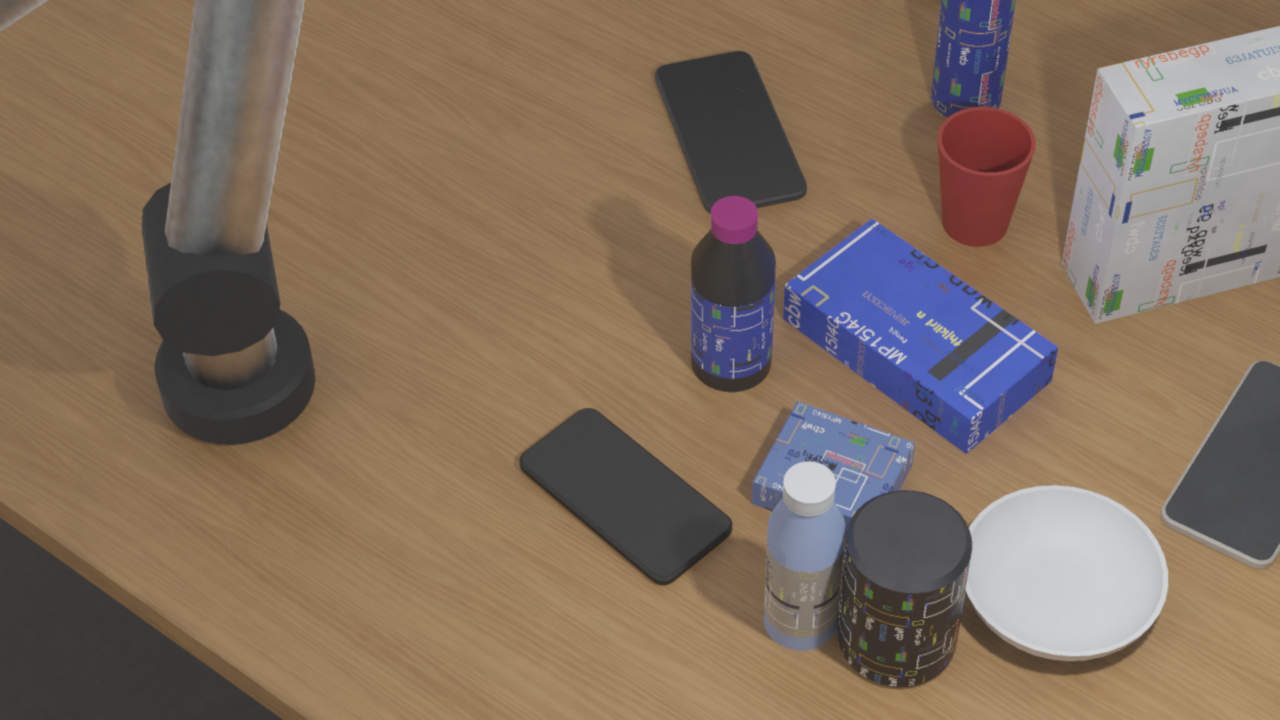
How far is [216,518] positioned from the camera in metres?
1.485

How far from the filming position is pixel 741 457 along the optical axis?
1.510 m

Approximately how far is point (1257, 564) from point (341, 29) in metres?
0.815

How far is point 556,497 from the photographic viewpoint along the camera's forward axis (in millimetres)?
1485

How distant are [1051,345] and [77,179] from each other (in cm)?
72.3

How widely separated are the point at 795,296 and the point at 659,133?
0.713 ft

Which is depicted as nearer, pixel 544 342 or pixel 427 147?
pixel 544 342

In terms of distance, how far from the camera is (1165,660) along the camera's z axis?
1.403 m

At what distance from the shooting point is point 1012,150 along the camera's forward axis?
5.282 ft

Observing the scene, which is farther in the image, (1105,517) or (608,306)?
(608,306)

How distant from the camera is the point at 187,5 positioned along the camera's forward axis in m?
1.810

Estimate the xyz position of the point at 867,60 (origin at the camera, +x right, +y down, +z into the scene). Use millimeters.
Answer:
(176, -231, 1755)

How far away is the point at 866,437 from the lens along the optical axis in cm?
148.6

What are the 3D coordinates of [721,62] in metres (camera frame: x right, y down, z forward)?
(0.062, -0.228, 1.745)

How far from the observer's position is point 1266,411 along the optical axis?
151.7 cm

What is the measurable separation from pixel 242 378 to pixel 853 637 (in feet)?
1.446
